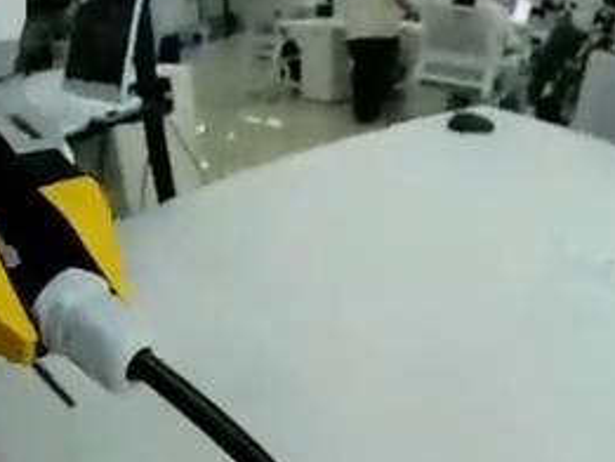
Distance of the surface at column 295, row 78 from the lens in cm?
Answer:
Roughly 441.9 centimetres.
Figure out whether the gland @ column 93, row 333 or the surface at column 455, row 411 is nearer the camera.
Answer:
The gland @ column 93, row 333.
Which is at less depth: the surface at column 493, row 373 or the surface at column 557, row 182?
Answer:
The surface at column 493, row 373.
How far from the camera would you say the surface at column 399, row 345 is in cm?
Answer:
Roughly 39.0 centimetres.
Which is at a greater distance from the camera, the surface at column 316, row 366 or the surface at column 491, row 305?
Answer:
The surface at column 491, row 305.
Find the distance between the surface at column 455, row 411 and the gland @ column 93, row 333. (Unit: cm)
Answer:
Roughly 28.8 centimetres.
